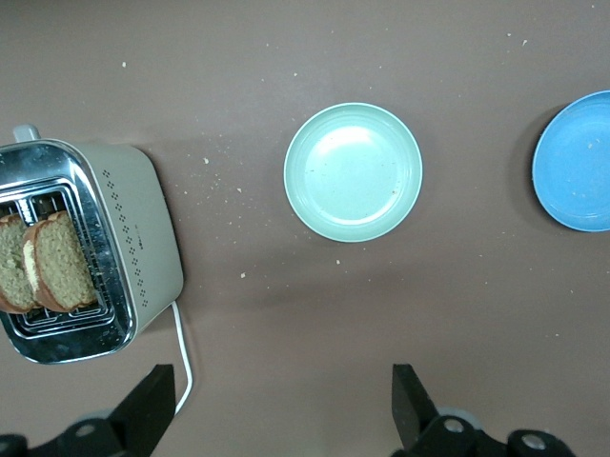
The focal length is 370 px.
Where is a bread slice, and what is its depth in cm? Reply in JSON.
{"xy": [55, 264], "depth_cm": 38.1}
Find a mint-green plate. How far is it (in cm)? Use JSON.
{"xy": [353, 166], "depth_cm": 54.4}
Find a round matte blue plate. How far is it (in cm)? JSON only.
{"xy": [570, 171], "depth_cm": 53.6}
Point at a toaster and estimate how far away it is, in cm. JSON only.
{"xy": [107, 186], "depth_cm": 40.9}
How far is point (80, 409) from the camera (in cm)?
63.9
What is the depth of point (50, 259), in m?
0.38
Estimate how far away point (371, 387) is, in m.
0.62
